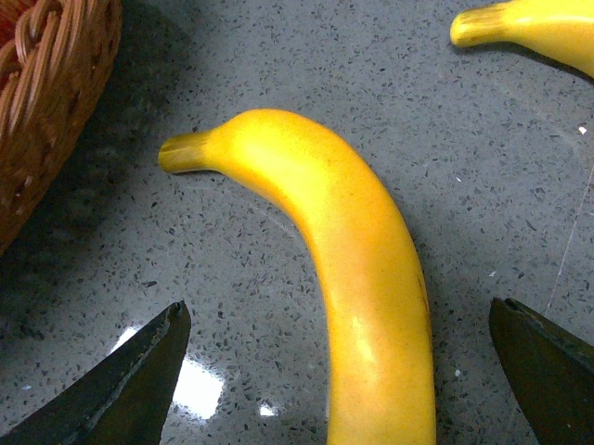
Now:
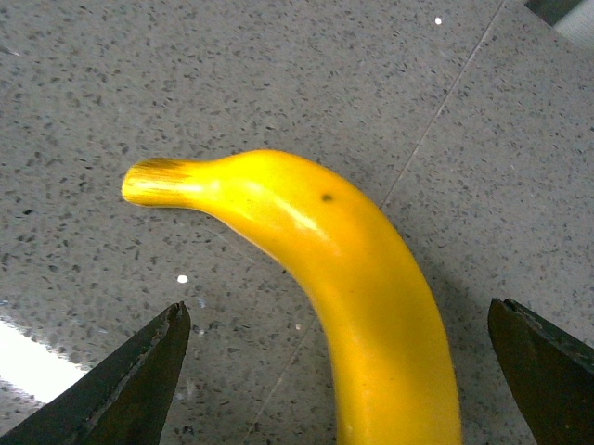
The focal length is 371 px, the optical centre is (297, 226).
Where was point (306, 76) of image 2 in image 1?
out of view
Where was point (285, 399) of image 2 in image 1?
out of view
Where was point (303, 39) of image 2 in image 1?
out of view
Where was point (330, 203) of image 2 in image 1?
moved
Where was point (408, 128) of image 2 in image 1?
out of view
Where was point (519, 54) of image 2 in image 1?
out of view
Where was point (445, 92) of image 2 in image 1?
out of view
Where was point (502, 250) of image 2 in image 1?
out of view
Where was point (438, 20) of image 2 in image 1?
out of view
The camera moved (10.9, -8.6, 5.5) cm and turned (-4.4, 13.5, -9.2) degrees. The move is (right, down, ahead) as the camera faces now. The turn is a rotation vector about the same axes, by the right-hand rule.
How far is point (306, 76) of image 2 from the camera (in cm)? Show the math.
Same point in image 1: out of view, so can't triangulate
Estimated depth ≈ 16.8 cm
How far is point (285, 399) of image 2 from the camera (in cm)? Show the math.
Same point in image 1: out of view, so can't triangulate
Estimated depth ≈ 13.4 cm
